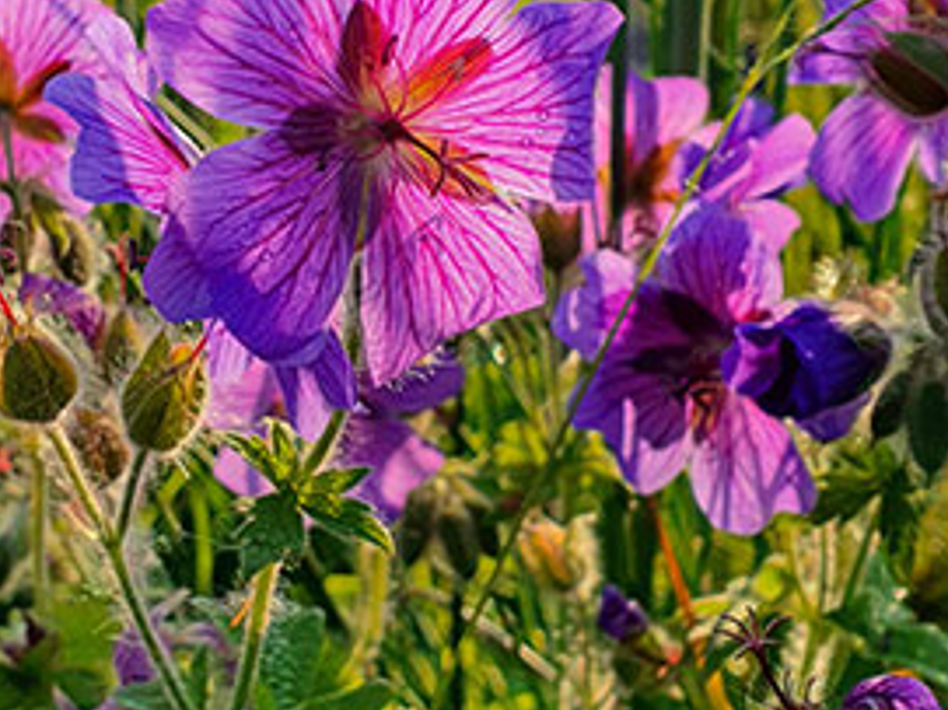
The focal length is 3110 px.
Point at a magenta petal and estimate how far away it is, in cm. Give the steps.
Pixel: (271, 239)
Edge pixels: (257, 138), (288, 358)
Size in the image = sqrt((288 - 257)^2 + (358 - 138)^2) = 222 px
Actual size ≈ 1.9 cm
Distance = focal length * actual size / size in the image = 3110 * 1.9 / 222 = 26.6 cm
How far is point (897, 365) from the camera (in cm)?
32.2
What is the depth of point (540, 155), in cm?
27.4
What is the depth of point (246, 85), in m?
0.269
